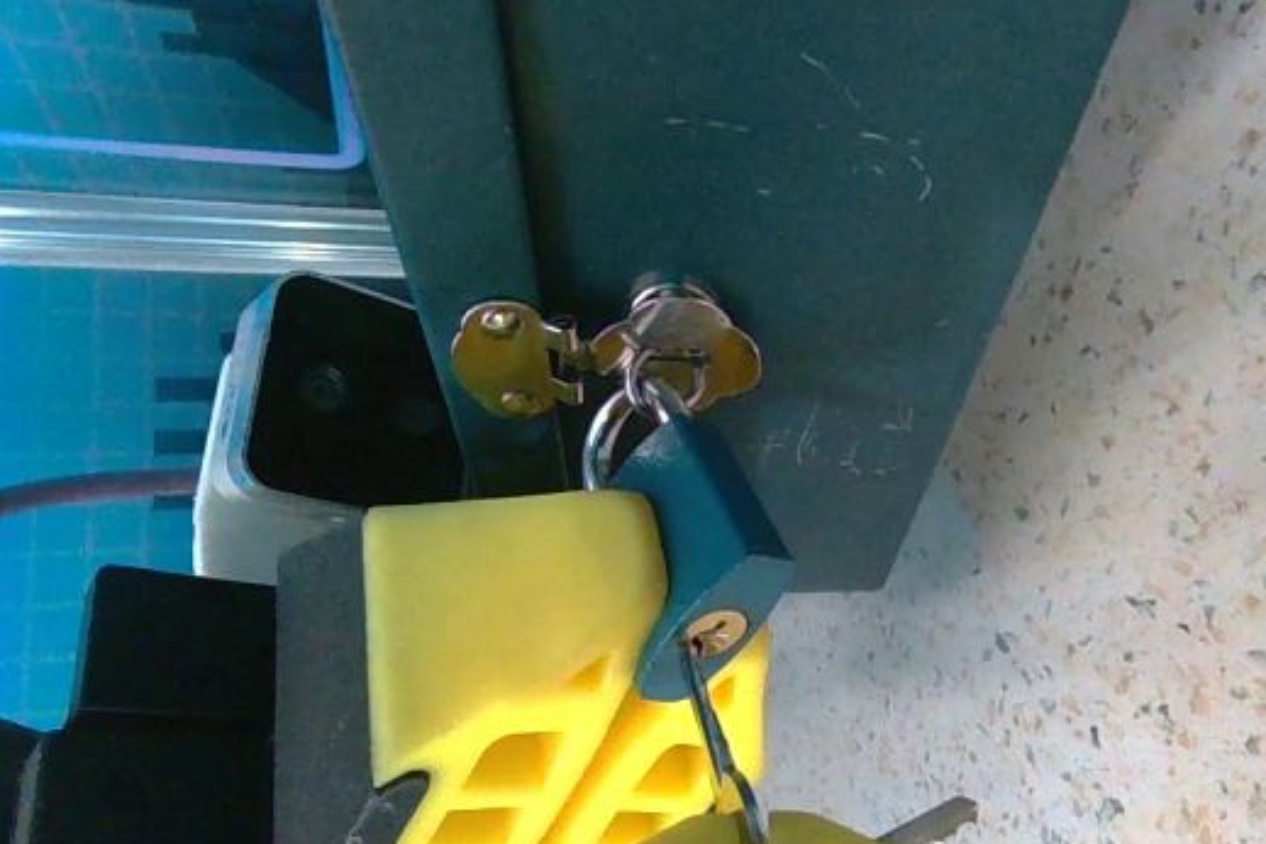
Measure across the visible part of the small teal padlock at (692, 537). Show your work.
Physical span: about 3.6 cm
Opposite edges: (651, 378), (724, 661)
Span in the image = sqrt((724 - 651)^2 + (661 - 378)^2) = 292 px
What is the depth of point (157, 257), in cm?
73.8
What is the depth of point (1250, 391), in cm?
12.8
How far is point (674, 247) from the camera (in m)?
0.106
